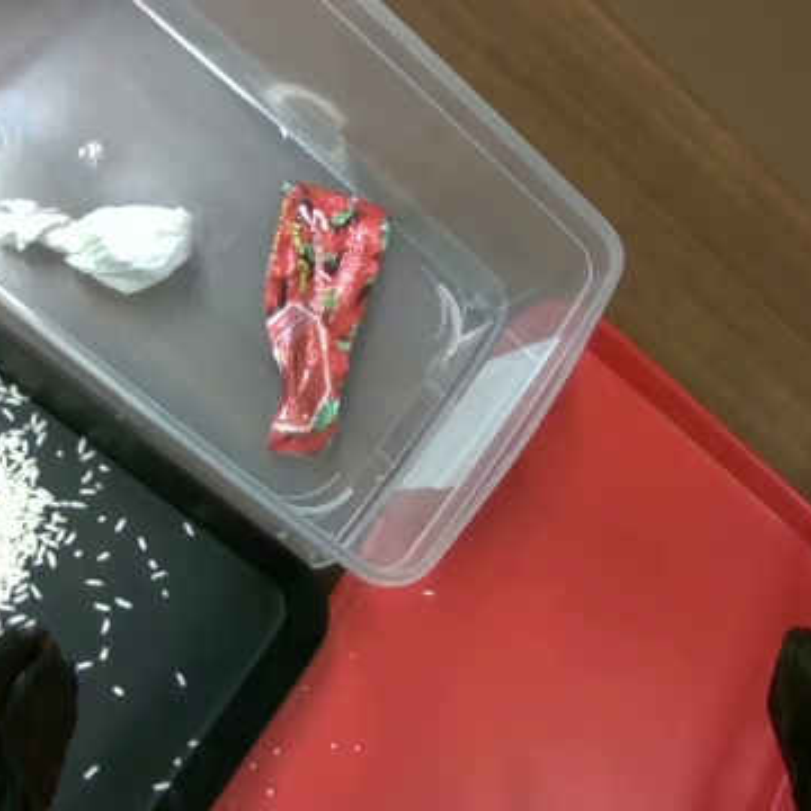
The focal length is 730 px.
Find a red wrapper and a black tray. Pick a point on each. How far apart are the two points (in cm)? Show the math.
Red wrapper: at (334, 226), depth ≈ 36.4 cm
Black tray: at (233, 631), depth ≈ 31.9 cm
Offset across the image ≈ 19.2 cm
Depth offset = 36.4 − 31.9 = 4.5 cm
Distance = √(offset across the image² + depth offset²) = √(19.2² + 4.5²) = 19.7 cm
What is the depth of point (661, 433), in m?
0.43
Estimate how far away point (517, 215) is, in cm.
33.6
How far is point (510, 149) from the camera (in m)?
0.31
